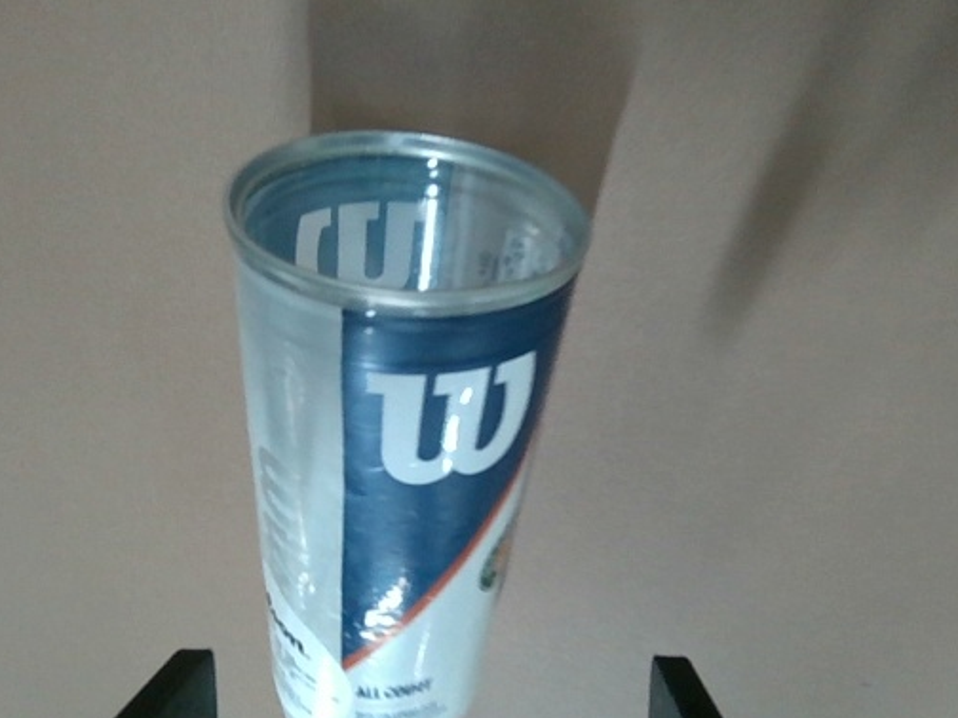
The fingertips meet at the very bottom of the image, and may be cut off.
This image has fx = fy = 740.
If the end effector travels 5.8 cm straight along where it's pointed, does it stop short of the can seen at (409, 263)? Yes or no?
No
